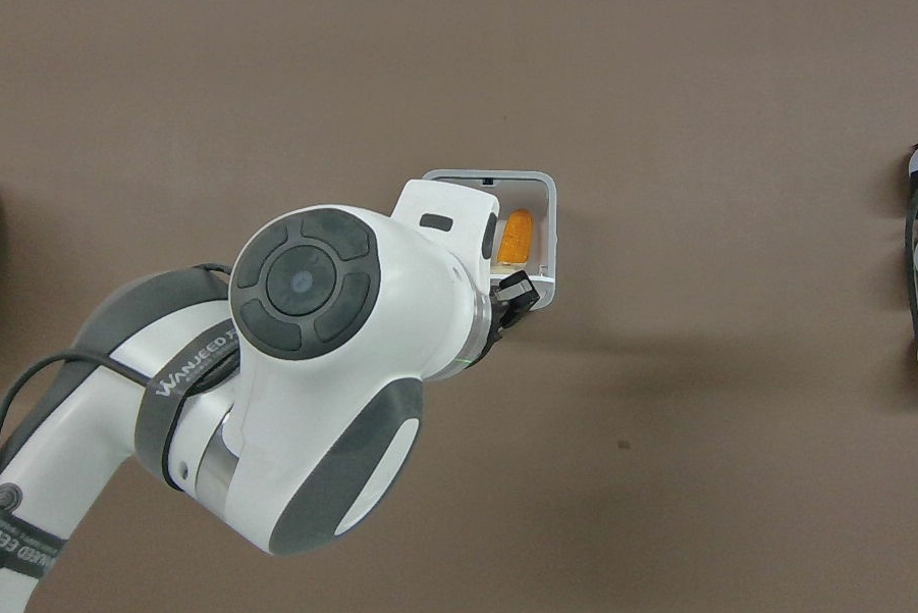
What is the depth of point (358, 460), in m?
0.34
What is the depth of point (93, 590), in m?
0.81
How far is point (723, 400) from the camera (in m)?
0.86
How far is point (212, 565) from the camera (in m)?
0.82
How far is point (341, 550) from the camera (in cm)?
82.6
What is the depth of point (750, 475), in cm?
85.1
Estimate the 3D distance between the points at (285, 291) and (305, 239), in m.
0.03
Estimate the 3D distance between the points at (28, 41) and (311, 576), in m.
0.78
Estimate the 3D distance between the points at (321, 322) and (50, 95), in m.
0.81
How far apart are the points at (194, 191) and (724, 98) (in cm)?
69.2
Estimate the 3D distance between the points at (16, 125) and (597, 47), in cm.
75.7
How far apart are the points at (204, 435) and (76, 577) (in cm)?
65.8
